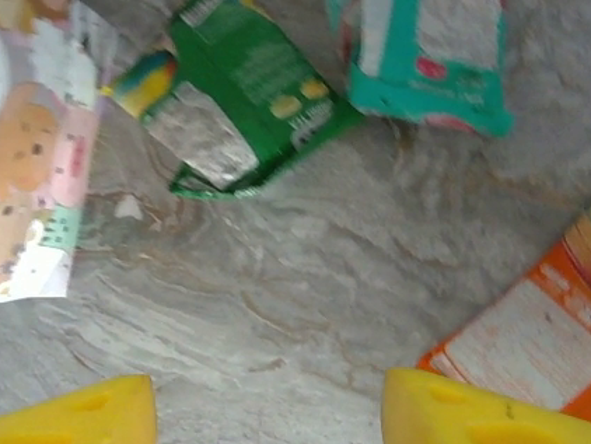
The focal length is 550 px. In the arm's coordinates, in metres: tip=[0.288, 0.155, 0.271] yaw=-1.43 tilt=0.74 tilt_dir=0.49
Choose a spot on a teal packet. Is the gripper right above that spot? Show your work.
Teal packet: pixel (423, 23)
Going straight down, the gripper lands at: (394, 345)
Error right in the image ≈ 0.034 m
Error up in the image ≈ 0.178 m
Image right, in the arm's axes = (cos(yaw), sin(yaw)) = (cos(-1.43), sin(-1.43)) = (0.140, -0.990)
Image up, in the arm's axes = (-sin(yaw), cos(yaw)) = (0.990, 0.140)
Move = error right * image right + error up * image up = 0.034 * (0.140, -0.990) + 0.178 * (0.990, 0.140) = (0.181, -0.009) m
New position = tip + move = (0.288, 0.155) + (0.181, -0.009) = (0.469, 0.146) m
Distance to move = sqrt(0.181^2 + (-0.009)^2) = 0.181 m
Lined up (within 0.02 m)? 0.181 >= 0.02, so no
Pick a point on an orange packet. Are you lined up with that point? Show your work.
Orange packet: pixel (577, 331)
Going straight down, the gripper lands at: (394, 345)
Error right in the image ≈ 0.095 m
Error up in the image ≈ 0.007 m
Image right, in the arm's axes = (cos(yaw), sin(yaw)) = (cos(-1.43), sin(-1.43)) = (0.140, -0.990)
Image up, in the arm's axes = (-sin(yaw), cos(yaw)) = (0.990, 0.140)
Move = error right * image right + error up * image up = 0.095 * (0.140, -0.990) + 0.007 * (0.990, 0.140) = (0.020, -0.093) m
New position = tip + move = (0.288, 0.155) + (0.020, -0.093) = (0.308, 0.062) m
Distance to move = sqrt(0.020^2 + (-0.093)^2) = 0.095 m
Lined up (within 0.02 m)? 0.095 >= 0.02, so no
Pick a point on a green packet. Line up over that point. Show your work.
Green packet: pixel (241, 107)
Going straight down, the gripper lands at: (394, 345)
Error right in the image ≈ -0.077 m
Error up in the image ≈ 0.143 m
Image right, in the arm's axes = (cos(yaw), sin(yaw)) = (cos(-1.43), sin(-1.43)) = (0.140, -0.990)
Image up, in the arm's axes = (-sin(yaw), cos(yaw)) = (0.990, 0.140)
Move = error right * image right + error up * image up = -0.077 * (0.140, -0.990) + 0.143 * (0.990, 0.140) = (0.131, 0.096) m
New position = tip + move = (0.288, 0.155) + (0.131, 0.096) = (0.419, 0.251) m
Distance to move = sqrt(0.131^2 + 0.096^2) = 0.162 m
Lined up before the move (within 0.02 m)? 0.162 >= 0.02, so no
